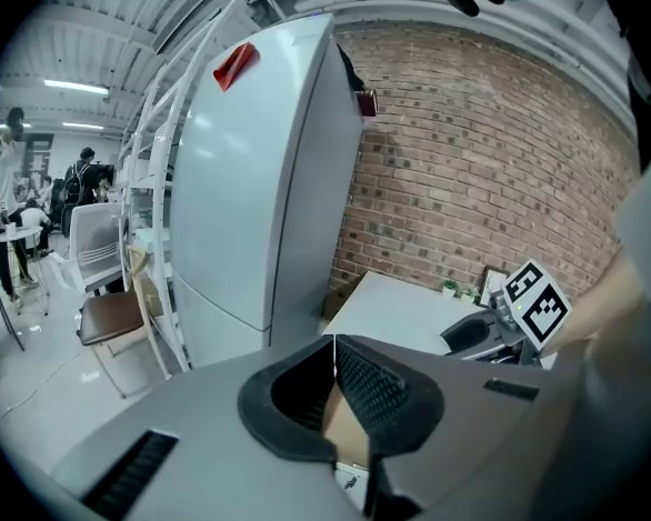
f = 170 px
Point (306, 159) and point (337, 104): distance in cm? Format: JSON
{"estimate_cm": 24.6}
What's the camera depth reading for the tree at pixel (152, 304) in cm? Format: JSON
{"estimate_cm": null}
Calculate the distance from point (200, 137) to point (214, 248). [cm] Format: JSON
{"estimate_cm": 33.9}
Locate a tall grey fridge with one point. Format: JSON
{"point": [257, 183]}
